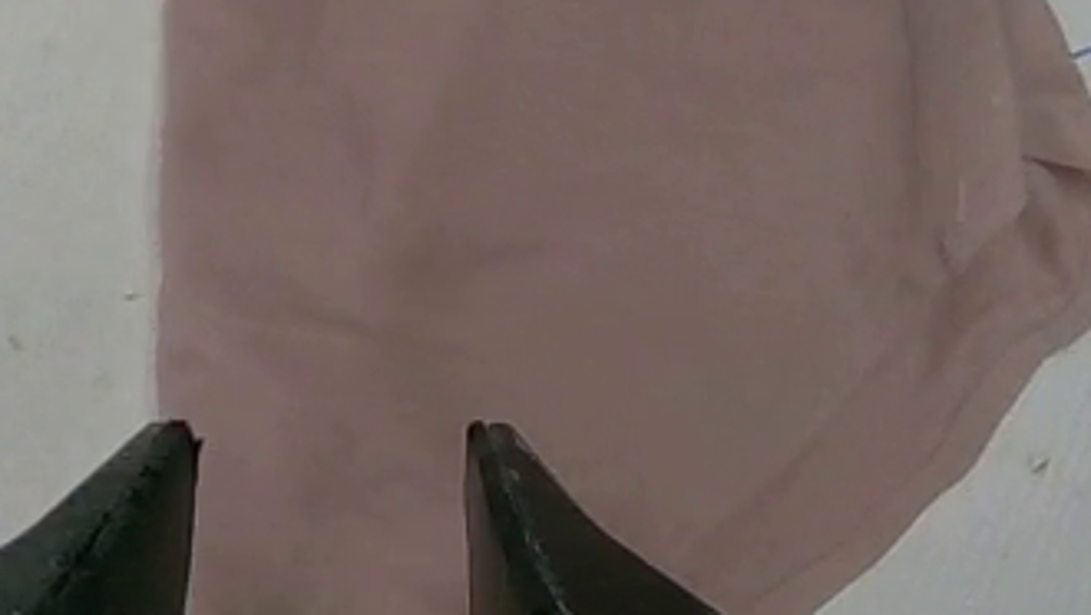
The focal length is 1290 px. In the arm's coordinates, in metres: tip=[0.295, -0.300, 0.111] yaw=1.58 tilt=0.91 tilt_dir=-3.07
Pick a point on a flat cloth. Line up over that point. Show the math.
Flat cloth: pixel (553, 90)
Going straight down, the gripper lands at: (389, 395)
Error right in the picture ≈ 0.031 m
Error up in the picture ≈ 0.059 m
Picture right, in the arm's axes = (cos(yaw), sin(yaw)) = (cos(1.58), sin(1.58)) = (-0.009, 1.000)
Picture up, in the arm's axes = (-sin(yaw), cos(yaw)) = (-1.000, -0.009)
Move = error right × picture right + error up × picture up = 0.031 × (-0.009, 1.000) + 0.059 × (-1.000, -0.009) = (-0.059, 0.030) m
New position = tip + move = (0.295, -0.300) + (-0.059, 0.030) = (0.236, -0.270) m
Distance to move = √((-0.059)² + 0.030²) = 0.066 m
Lined up to begin with (within 0.02 m)? 0.066 ≥ 0.02, so no
